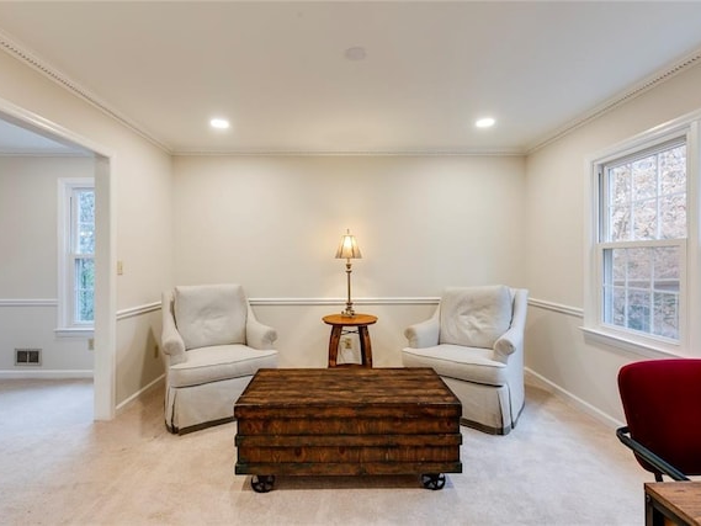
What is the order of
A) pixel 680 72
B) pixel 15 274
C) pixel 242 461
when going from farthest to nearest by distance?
1. pixel 15 274
2. pixel 680 72
3. pixel 242 461

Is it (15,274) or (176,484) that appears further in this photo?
(15,274)

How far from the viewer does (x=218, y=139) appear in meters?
3.22

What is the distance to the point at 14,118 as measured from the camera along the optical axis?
6.03 ft

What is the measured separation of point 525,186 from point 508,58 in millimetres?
1929

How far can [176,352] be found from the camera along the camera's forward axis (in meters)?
2.43

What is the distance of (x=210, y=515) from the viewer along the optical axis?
1.60 metres

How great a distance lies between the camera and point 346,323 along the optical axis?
3.08 m

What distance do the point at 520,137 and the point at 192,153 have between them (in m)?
3.17

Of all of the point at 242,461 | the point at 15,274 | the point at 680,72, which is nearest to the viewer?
the point at 242,461

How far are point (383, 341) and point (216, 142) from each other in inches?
101

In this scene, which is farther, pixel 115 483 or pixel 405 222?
pixel 405 222

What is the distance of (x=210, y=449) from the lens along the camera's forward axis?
2.17 metres

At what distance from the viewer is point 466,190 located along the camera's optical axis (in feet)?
11.9

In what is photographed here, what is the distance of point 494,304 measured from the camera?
2.96 meters

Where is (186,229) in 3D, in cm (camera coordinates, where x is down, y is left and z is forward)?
(-34, 167, 350)

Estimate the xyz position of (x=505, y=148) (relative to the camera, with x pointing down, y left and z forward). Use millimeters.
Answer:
(-1151, -1552, 3565)

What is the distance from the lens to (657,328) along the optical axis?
2.31 meters

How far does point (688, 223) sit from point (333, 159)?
8.93 ft

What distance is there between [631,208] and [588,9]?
1.51 meters

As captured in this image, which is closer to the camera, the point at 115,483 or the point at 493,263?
the point at 115,483

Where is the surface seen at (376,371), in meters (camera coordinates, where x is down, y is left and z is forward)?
(0.72, -0.17, 2.34)

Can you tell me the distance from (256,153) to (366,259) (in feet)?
5.10
